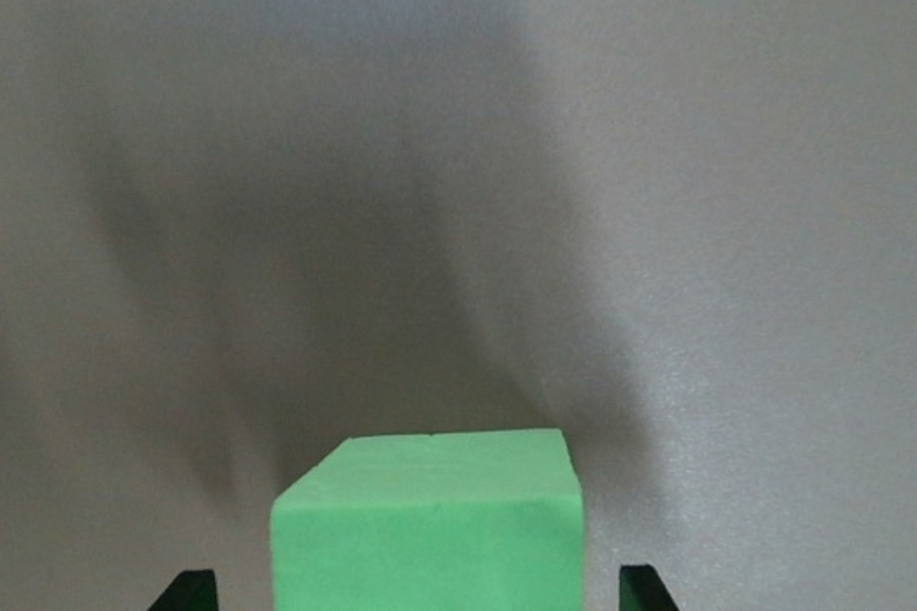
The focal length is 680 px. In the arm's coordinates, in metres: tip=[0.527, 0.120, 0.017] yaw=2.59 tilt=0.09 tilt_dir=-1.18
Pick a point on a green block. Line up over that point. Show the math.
Green block: pixel (428, 550)
Spot straight below the gripper: (420, 580)
Offset right in the image ≈ 0.007 m
Offset up in the image ≈ 0.023 m
Image right, in the arm's axes = (cos(yaw), sin(yaw)) = (cos(2.59), sin(2.59)) = (-0.852, 0.524)
Image up, in the arm's axes = (-sin(yaw), cos(yaw)) = (-0.524, -0.852)
Move = offset right × image right + offset up × image up = 0.007 × (-0.852, 0.524) + 0.023 × (-0.524, -0.852) = (-0.018, -0.016) m
New position = tip + move = (0.527, 0.120) + (-0.018, -0.016) = (0.509, 0.104) m
Length of the move = √((-0.018)² + (-0.016)²) = 0.024 m
Lined up already (within 0.02 m)? 0.024 ≥ 0.02, so no
